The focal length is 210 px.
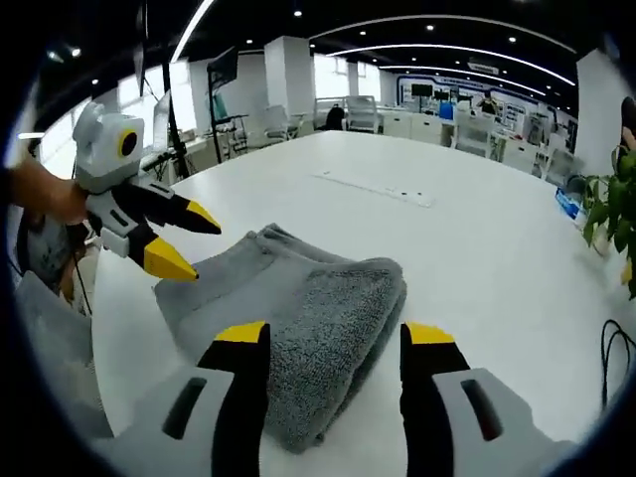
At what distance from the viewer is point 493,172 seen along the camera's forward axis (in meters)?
0.515

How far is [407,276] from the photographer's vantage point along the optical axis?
221mm

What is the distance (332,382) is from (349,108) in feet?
10.578

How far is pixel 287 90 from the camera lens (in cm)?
374.5

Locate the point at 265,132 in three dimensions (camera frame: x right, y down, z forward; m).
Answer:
(-1.075, -1.718, 3.247)

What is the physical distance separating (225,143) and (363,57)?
6.117m

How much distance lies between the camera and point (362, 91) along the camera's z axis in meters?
5.613

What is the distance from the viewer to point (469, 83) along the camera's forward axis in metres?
4.173

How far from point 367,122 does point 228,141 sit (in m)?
1.899

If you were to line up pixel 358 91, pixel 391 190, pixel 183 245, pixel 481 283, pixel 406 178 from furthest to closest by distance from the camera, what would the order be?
pixel 358 91 → pixel 406 178 → pixel 391 190 → pixel 183 245 → pixel 481 283

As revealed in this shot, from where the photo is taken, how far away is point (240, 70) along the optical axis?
3.527 m

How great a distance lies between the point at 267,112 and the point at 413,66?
18.415 ft

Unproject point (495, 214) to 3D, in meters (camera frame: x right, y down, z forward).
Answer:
(0.332, -0.034, 0.314)

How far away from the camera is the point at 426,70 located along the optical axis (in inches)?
191.70

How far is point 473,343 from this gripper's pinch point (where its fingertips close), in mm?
137

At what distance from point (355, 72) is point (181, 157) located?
6.723m

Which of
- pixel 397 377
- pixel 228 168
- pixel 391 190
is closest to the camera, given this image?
pixel 397 377

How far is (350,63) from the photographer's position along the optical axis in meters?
5.099

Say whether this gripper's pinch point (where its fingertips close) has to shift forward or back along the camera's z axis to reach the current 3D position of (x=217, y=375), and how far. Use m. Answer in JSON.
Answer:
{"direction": "back", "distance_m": 0.073}

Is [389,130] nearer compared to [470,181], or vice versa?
[470,181]

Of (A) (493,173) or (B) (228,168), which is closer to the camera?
(A) (493,173)

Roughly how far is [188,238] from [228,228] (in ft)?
0.269

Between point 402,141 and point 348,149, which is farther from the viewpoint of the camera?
point 402,141

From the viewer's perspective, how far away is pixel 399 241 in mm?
274

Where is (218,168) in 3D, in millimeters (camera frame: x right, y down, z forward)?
(-414, -238, 689)

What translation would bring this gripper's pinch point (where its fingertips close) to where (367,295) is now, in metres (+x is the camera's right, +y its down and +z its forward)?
(0.018, -0.008, 0.019)

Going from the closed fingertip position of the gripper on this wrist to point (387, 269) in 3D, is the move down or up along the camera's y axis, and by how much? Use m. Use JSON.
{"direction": "up", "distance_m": 0.024}
